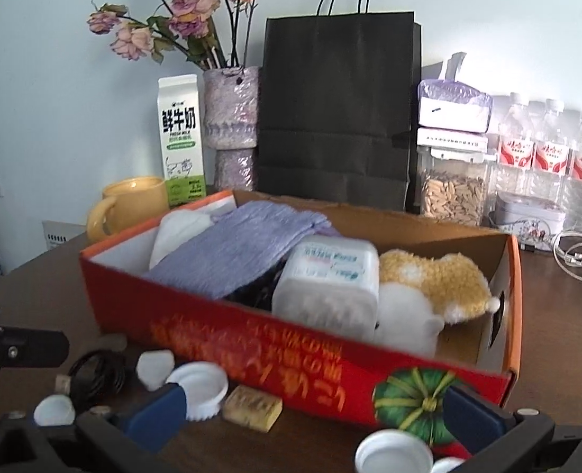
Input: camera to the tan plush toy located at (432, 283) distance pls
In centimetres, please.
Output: 28.6 centimetres
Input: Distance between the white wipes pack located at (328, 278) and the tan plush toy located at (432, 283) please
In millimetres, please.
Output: 98 millimetres
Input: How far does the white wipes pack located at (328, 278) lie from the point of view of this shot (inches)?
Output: 9.3 inches
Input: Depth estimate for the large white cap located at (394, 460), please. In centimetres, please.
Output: 17.9 centimetres
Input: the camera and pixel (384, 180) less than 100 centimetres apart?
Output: Yes
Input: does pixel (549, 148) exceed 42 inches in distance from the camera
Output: No
